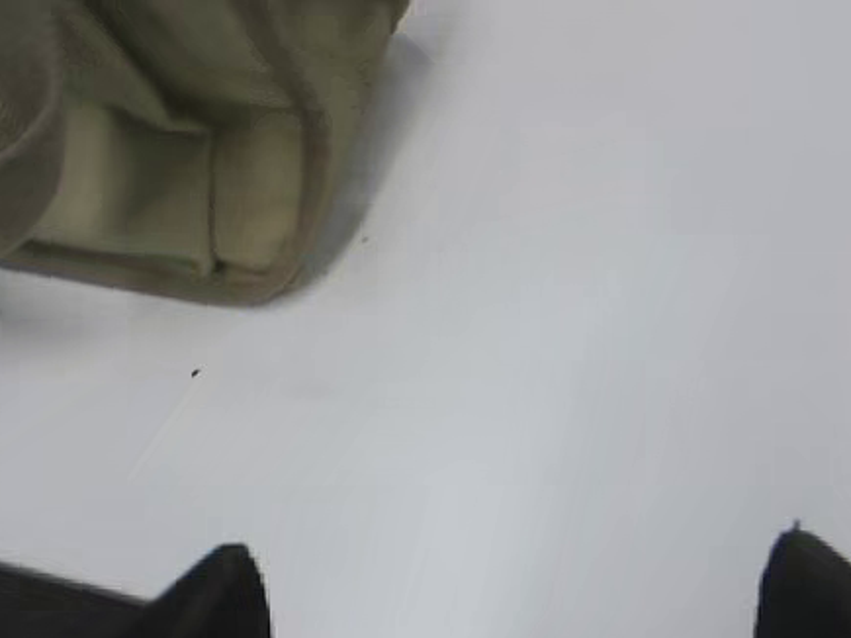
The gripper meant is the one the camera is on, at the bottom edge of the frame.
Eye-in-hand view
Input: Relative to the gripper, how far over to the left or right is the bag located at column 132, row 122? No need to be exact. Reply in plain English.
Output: Lining my fingers up with the bag located at column 132, row 122 takes a sideways move of 113 mm to the left.
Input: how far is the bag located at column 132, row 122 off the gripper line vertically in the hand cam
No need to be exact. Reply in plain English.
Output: In the gripper frame, the vertical correction needed to align with the bag located at column 132, row 122 is 34 mm up.
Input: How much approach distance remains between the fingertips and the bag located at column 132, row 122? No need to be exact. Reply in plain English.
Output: Moving straight along its axis, the tool tip reaches the level of the bag located at column 132, row 122 after 209 mm.
